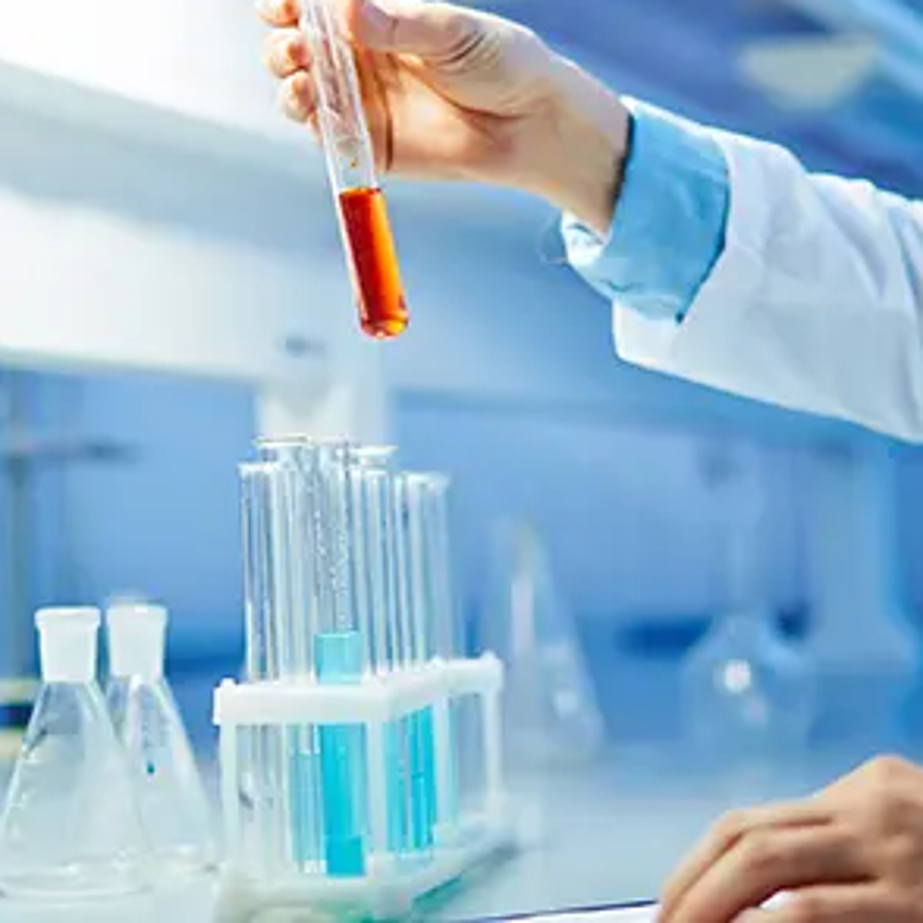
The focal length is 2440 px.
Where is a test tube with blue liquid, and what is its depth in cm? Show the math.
Location: (315, 645)
Edge pixels: (302, 441), (331, 874)
Apparent size = √((331 − 302)² + (874 − 441)²) = 434 px
Physical size ≈ 14.8 cm
Distance from the camera = focal length × physical size / apparent size = 2440 × 14.8 / 434 = 83.2 cm
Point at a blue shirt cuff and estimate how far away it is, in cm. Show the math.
Location: (657, 218)
Edge pixels: (629, 306), (685, 124)
Apparent size = √((685 − 629)² + (306 − 124)²) = 190 px
Physical size ≈ 7.4 cm
Distance from the camera = focal length × physical size / apparent size = 2440 × 7.4 / 190 = 95.0 cm
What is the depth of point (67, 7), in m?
1.050
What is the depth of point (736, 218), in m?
0.941
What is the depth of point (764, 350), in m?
0.973
